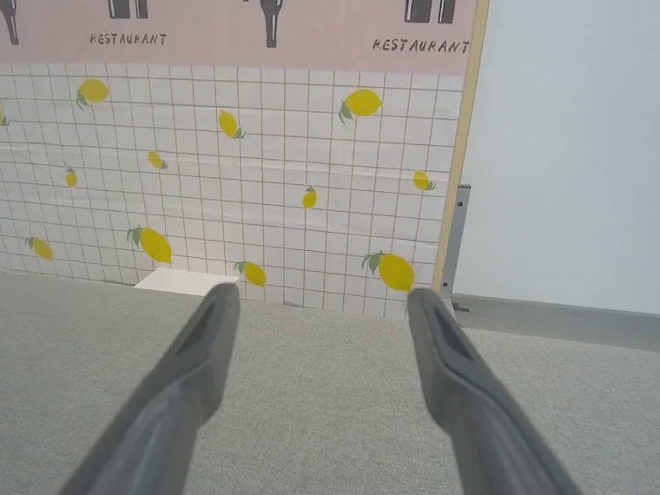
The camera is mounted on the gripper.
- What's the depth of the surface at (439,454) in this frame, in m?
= 0.281
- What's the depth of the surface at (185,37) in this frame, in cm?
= 84.3
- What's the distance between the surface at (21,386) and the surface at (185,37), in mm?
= 745
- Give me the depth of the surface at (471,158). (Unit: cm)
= 99.4
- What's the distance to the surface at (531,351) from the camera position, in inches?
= 16.6
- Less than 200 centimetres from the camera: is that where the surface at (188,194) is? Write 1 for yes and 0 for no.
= 1
